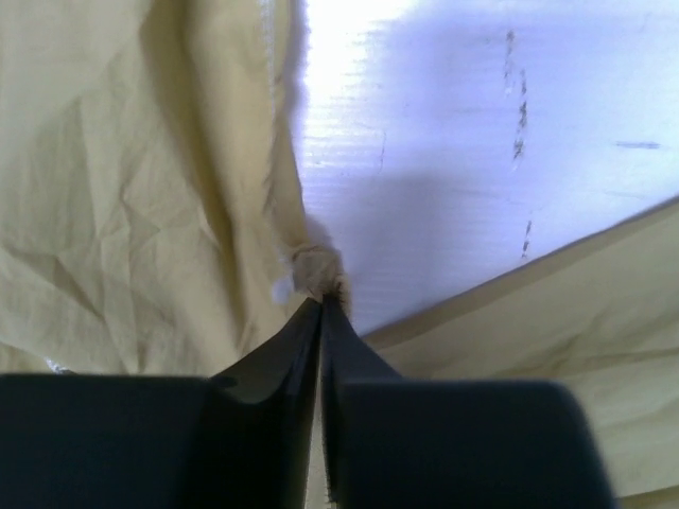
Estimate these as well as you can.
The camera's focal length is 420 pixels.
[request] For my depth test, please say which of the spot at pixel (32, 378) and the spot at pixel (477, 180) is the farther object. Reply in plain English.
[reply] In terms of distance to the camera, between the spot at pixel (32, 378) and the spot at pixel (477, 180) the larger belongs to the spot at pixel (477, 180).
[request] For the spot at pixel (512, 156) and the spot at pixel (143, 253), whose distance to the camera is larger? Reply in plain English.
[reply] In this photo, of the spot at pixel (512, 156) and the spot at pixel (143, 253), the more distant one is the spot at pixel (143, 253).
[request] Which one is more distant from the lens: the spot at pixel (608, 433) or the spot at pixel (238, 42)? Reply in plain English.
[reply] Of the spot at pixel (608, 433) and the spot at pixel (238, 42), the camera is farther from the spot at pixel (608, 433).
[request] Taking depth into account, what's the distance between the spot at pixel (238, 42) and the spot at pixel (477, 180)? [centimetres] Reply in plain English.
[reply] The actual distance between the spot at pixel (238, 42) and the spot at pixel (477, 180) is close to 7.9 centimeters.
